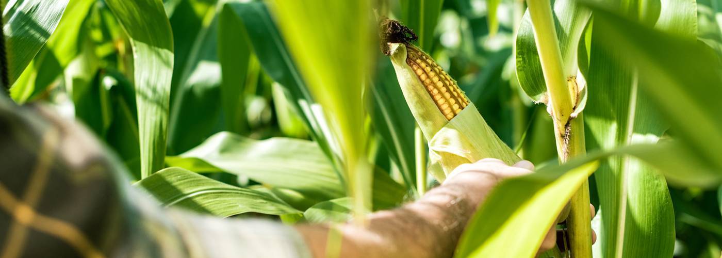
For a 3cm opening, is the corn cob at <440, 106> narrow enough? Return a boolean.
false
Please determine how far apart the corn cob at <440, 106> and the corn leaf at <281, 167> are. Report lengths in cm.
about 48.8cm
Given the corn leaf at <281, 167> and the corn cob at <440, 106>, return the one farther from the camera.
the corn leaf
